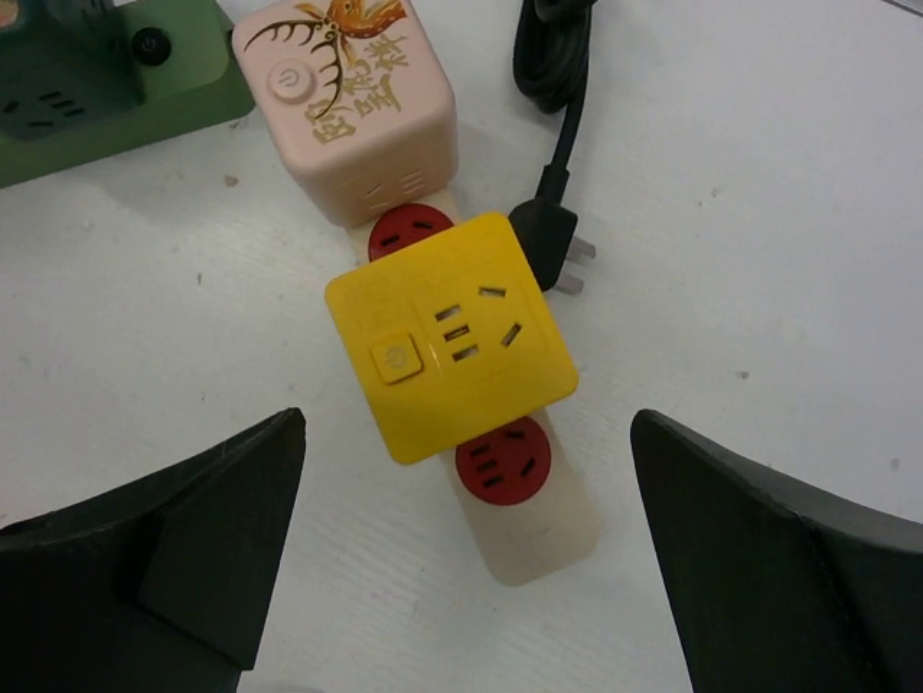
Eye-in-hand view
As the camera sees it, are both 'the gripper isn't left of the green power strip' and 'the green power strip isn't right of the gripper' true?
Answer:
yes
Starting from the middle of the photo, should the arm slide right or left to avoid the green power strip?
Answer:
right
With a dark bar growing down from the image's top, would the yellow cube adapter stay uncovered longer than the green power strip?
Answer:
yes
